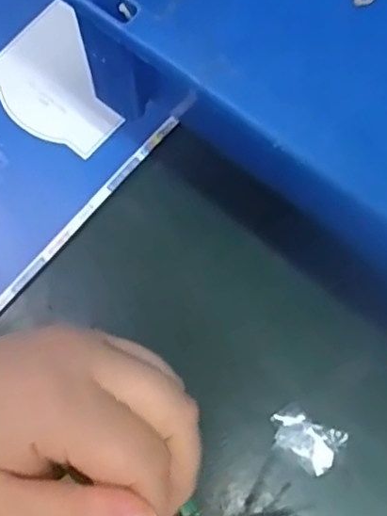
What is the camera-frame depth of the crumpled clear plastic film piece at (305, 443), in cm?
29.9
